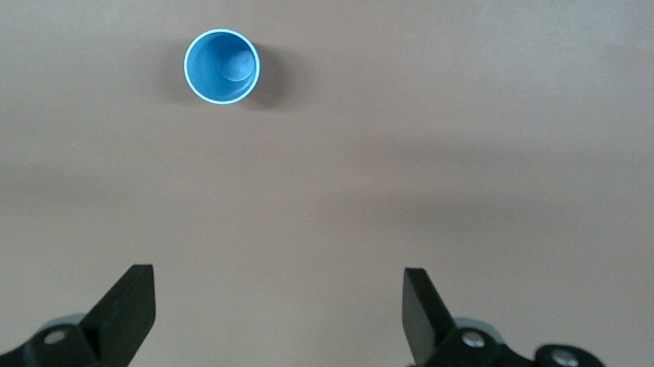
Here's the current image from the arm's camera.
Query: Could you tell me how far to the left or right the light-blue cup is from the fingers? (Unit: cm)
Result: 9.9 to the left
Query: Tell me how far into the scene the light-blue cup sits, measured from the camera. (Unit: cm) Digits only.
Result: 54.4
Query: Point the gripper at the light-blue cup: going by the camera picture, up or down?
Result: up
